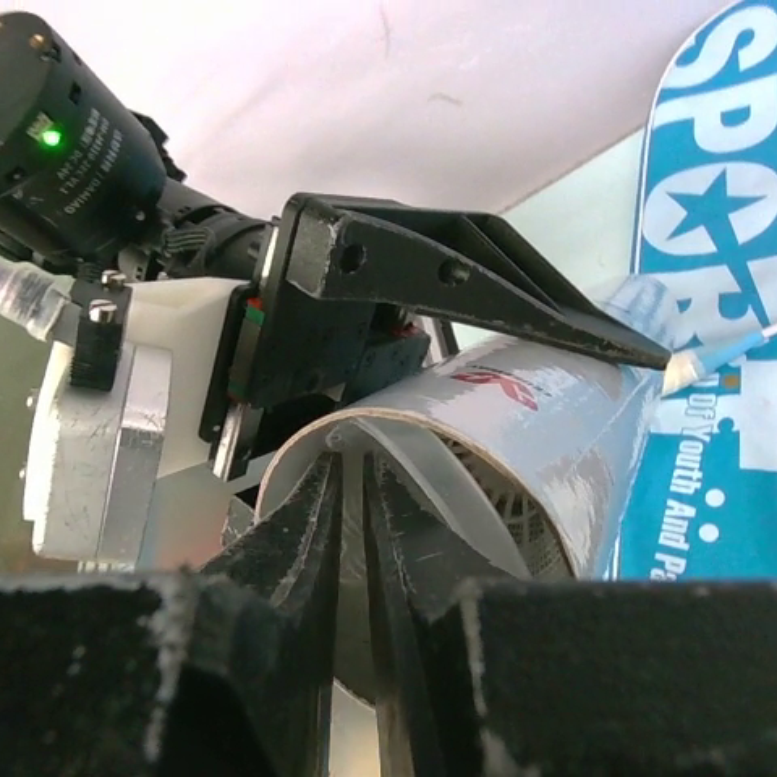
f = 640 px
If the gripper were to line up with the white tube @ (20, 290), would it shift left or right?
left
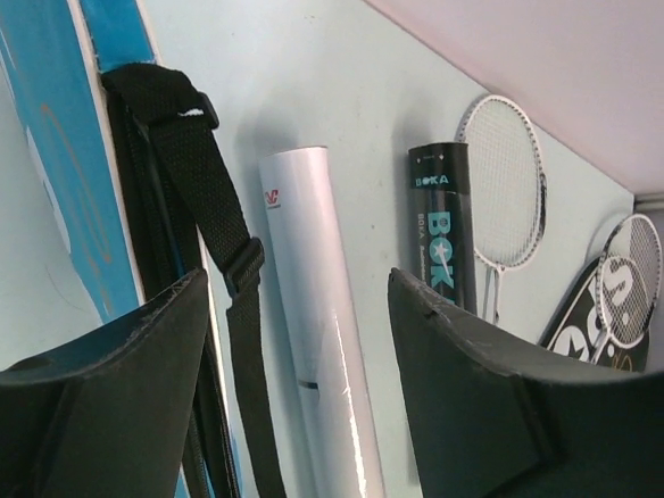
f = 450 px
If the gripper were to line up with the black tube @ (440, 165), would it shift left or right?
right
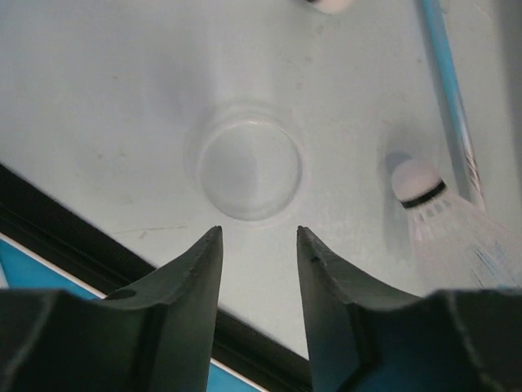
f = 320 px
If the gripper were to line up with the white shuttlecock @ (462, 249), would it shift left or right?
right
